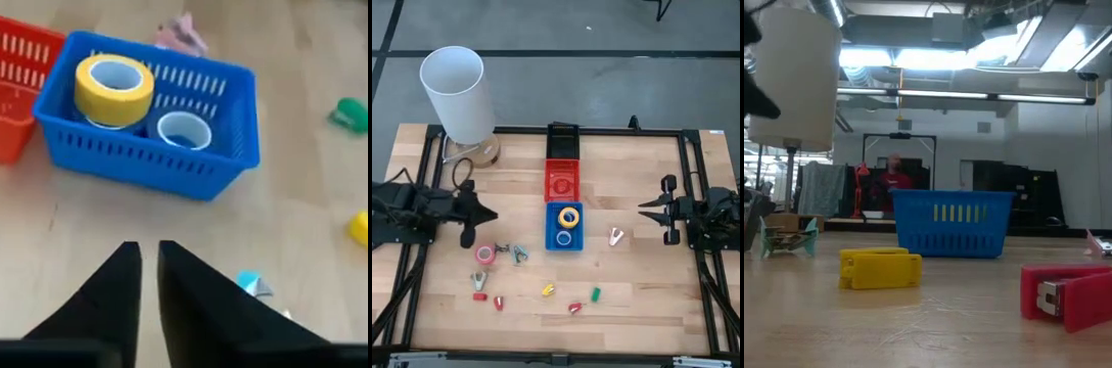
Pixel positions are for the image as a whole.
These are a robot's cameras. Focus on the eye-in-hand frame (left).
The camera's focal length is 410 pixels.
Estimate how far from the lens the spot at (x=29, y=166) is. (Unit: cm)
Approximately 29.9 centimeters.
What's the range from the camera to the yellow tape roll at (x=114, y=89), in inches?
Around 12.9 inches.
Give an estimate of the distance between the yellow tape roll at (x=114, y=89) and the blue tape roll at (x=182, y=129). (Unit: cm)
Just about 6.5 centimeters.
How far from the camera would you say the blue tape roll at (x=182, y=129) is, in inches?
That's 13.5 inches.
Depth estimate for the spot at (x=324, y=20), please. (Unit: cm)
Depth: 59.0 centimeters.
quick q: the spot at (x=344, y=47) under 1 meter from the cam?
yes
